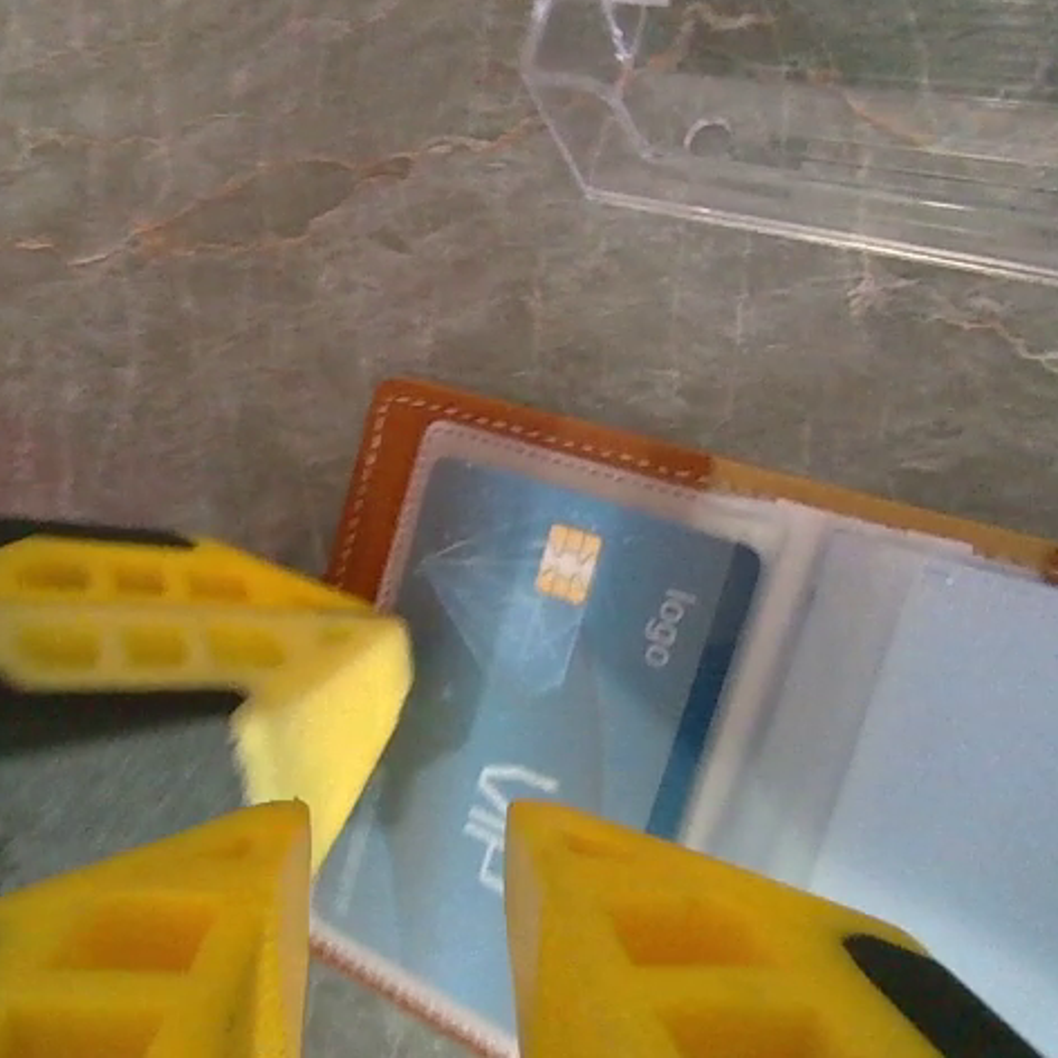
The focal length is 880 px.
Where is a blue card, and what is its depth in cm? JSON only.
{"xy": [574, 619], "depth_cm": 13.6}
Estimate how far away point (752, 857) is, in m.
0.122
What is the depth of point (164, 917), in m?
0.071
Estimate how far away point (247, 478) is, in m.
0.182
